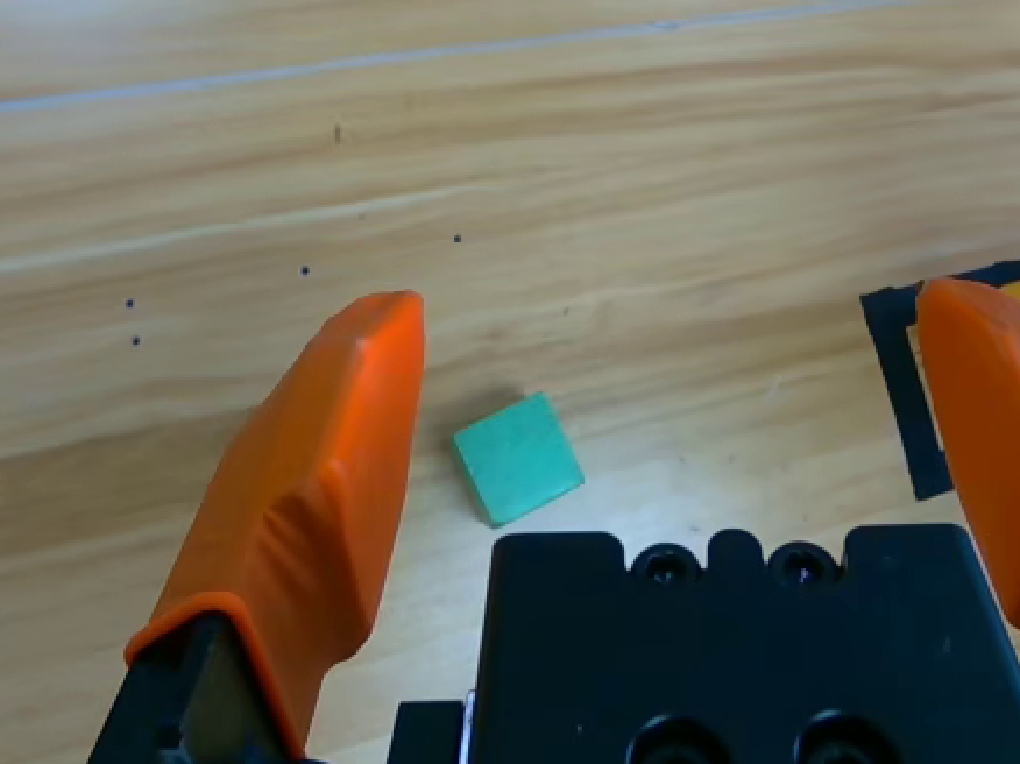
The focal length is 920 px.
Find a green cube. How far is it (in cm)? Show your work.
Pixel: (515, 457)
Edges: (471, 482), (564, 438)
Span in the image = sqrt((564 - 471)^2 + (482 - 438)^2) = 103 px
Physical span: about 4.0 cm
Depth = focal length * physical span / span in the image = 920 * 4.0 / 103 = 35.7 cm
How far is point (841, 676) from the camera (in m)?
0.069
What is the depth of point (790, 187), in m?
0.460
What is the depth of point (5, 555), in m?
0.343
